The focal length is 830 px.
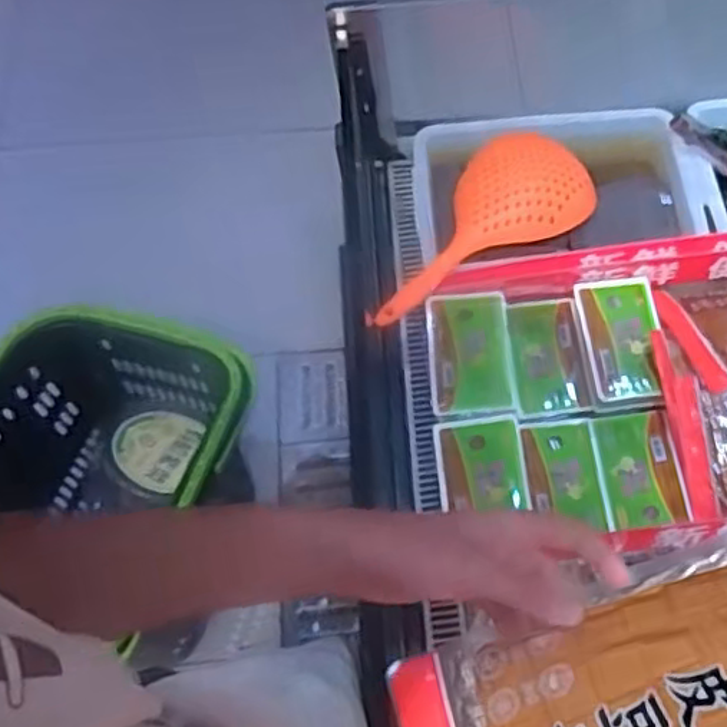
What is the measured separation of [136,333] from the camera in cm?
134.9

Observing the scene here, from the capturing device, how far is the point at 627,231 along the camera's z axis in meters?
0.991

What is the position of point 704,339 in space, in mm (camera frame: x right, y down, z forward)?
(373, -28, 856)

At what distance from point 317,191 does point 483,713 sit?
1.828m

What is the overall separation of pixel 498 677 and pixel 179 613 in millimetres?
176

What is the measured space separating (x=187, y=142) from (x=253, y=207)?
0.671 feet

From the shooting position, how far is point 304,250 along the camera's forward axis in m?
2.211

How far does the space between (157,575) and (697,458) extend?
1.950ft

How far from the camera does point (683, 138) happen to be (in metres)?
0.982

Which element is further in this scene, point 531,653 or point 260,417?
point 260,417

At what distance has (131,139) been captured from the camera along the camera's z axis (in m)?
2.174

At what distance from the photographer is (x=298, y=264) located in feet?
7.303

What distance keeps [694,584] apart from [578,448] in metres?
0.437

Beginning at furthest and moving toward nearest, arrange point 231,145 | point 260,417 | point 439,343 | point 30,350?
point 231,145
point 260,417
point 30,350
point 439,343

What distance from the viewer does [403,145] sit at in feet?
3.609

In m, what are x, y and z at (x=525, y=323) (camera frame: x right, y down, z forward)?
(0.192, -0.046, 0.956)

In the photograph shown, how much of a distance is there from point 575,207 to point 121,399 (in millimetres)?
844

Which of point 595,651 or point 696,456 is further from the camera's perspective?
point 696,456

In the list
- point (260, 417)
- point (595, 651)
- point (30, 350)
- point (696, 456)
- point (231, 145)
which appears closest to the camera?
point (595, 651)

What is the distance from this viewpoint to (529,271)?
915mm

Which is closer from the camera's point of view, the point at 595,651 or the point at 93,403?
the point at 595,651

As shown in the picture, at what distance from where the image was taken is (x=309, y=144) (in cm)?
212.3

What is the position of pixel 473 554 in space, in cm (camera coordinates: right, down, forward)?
(6.1, 10.4, 44.2)
